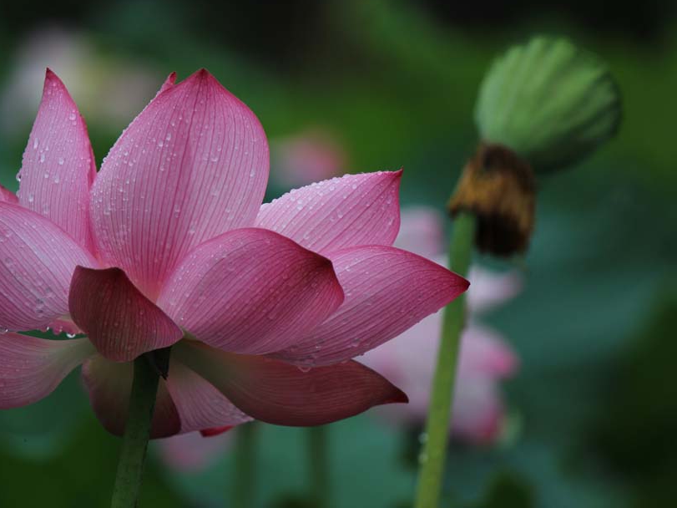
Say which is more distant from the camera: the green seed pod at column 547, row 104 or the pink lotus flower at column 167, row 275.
the green seed pod
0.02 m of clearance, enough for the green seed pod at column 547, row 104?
no
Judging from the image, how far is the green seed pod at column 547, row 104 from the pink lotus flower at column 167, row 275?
7.6 in
